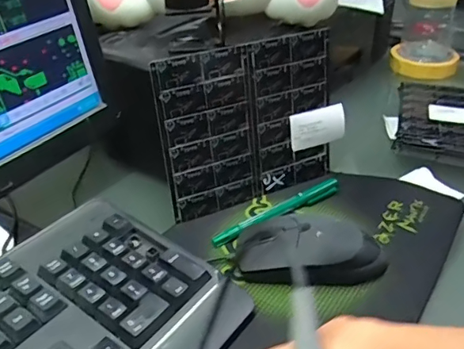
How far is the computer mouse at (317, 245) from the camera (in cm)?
36.5
